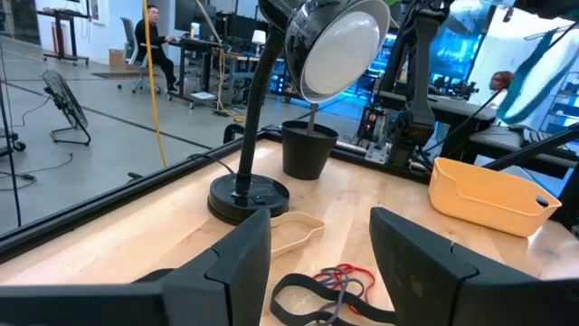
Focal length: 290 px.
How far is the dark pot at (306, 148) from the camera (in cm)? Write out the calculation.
Physical span ≈ 9.4 cm
Opposite edges: (283, 145), (328, 156)
Apparent span = sqrt((328 - 283)^2 + (156 - 145)^2) = 46 px
Distance = focal length * physical span / apparent span = 290 * 9.4 / 46 = 59.3 cm
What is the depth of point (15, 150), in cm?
222.4
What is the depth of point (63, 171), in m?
2.070
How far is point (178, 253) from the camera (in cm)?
33.9
